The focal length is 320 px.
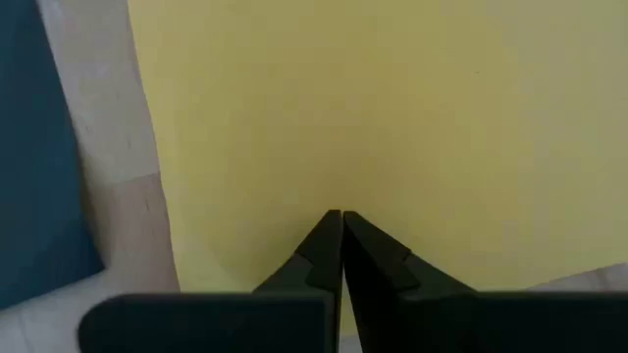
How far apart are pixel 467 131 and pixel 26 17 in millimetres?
170

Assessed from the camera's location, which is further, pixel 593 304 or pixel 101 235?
pixel 101 235

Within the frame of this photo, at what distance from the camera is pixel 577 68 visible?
0.120 meters

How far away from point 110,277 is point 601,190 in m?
0.176

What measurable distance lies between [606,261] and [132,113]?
0.177 meters

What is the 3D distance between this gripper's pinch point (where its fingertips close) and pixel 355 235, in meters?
0.025

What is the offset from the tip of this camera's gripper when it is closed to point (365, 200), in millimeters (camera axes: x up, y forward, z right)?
(11, 3, 8)

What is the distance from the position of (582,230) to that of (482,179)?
1.56 inches

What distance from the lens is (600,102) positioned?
4.66 inches

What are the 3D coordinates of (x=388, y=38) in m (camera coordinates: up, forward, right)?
(0.052, 0.119, 0.028)

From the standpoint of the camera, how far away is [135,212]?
11.1cm

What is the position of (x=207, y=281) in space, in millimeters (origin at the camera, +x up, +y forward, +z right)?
(-35, 107, -36)

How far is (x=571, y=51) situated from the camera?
121mm

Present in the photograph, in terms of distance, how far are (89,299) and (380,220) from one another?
103mm

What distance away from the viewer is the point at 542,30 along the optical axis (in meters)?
0.121

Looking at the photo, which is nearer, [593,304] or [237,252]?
[593,304]

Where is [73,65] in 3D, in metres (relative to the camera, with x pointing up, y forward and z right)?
(0.042, 0.117, -0.089)

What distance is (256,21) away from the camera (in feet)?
0.390

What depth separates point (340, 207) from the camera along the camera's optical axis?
112 mm

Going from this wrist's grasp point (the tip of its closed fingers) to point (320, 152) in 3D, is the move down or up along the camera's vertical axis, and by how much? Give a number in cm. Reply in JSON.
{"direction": "up", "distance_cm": 2.7}

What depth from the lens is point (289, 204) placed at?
0.362 feet

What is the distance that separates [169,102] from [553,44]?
0.147 m

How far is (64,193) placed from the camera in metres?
0.111

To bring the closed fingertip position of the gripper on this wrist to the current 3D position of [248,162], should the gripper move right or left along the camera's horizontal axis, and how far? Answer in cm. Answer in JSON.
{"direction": "left", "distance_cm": 3.3}

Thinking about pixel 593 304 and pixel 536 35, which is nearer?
pixel 593 304
